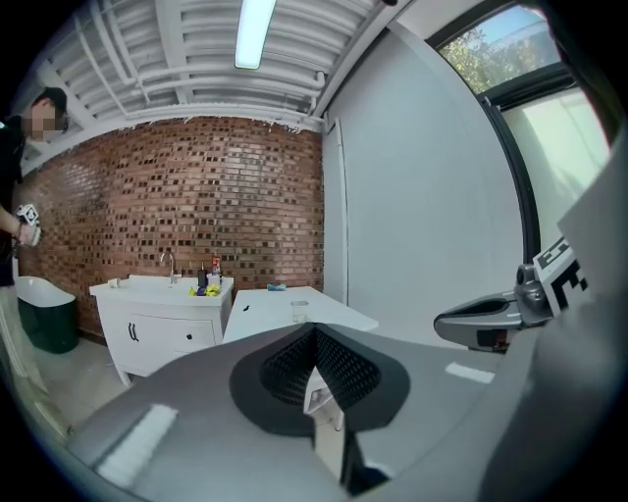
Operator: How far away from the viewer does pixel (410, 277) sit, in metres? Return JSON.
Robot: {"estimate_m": 0.635}
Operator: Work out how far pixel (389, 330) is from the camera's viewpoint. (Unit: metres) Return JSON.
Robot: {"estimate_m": 0.723}
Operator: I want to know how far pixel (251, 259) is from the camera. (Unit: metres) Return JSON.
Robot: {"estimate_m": 1.230}
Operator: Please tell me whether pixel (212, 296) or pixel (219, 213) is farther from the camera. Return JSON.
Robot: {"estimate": "pixel (219, 213)"}
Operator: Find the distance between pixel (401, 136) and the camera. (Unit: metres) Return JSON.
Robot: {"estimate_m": 0.623}
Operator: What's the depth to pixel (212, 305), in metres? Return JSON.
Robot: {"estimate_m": 0.690}
